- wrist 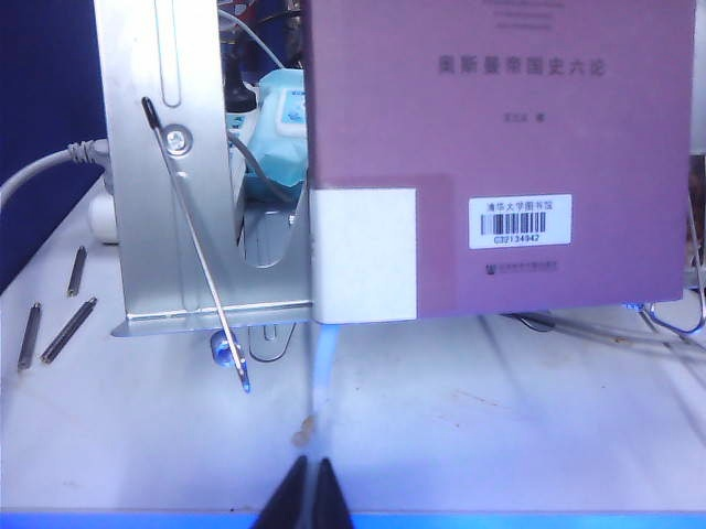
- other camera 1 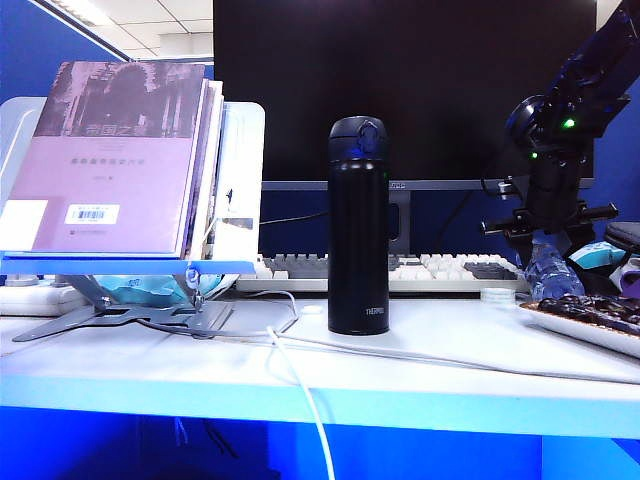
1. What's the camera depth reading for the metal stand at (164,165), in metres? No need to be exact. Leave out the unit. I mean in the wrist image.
0.17
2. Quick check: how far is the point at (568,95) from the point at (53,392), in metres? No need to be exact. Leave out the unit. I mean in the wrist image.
0.27
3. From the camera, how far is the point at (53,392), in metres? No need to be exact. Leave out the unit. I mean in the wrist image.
0.26
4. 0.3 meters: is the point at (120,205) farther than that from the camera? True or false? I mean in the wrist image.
False
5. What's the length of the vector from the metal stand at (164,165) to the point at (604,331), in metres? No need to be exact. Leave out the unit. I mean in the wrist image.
0.27
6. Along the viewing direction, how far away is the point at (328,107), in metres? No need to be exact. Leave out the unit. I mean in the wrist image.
0.15
